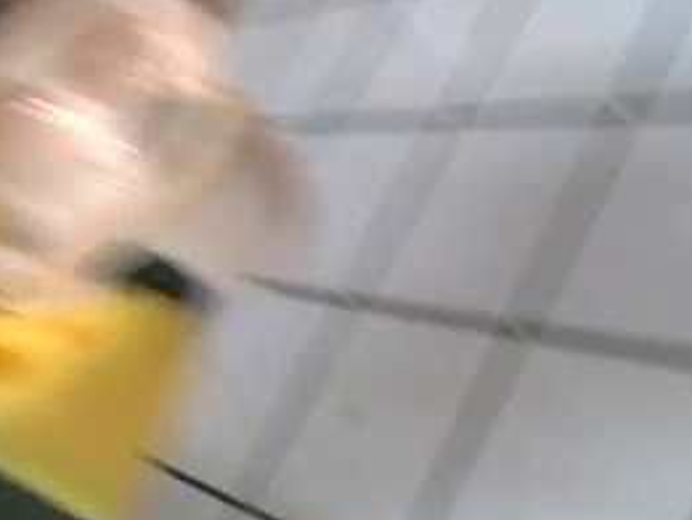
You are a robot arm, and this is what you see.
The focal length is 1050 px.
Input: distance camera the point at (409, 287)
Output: 441 millimetres
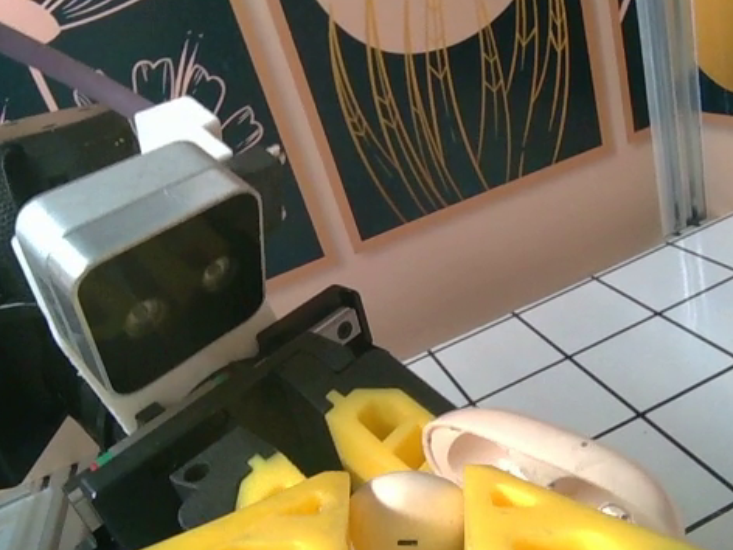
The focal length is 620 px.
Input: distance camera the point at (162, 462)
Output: 146 millimetres
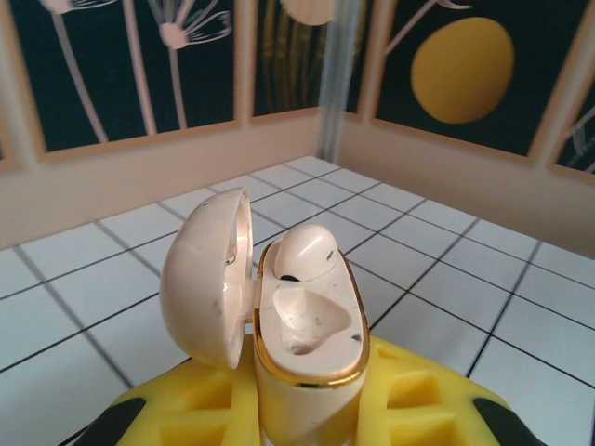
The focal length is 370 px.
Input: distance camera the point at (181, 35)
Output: 528 millimetres
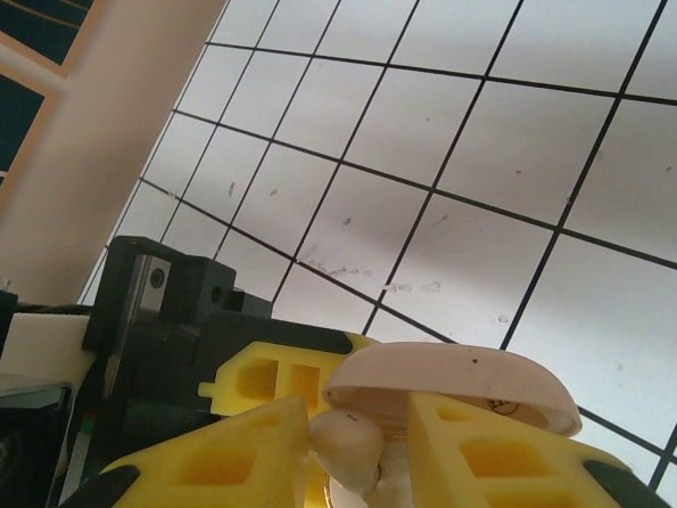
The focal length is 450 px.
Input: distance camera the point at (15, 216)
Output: 573 millimetres
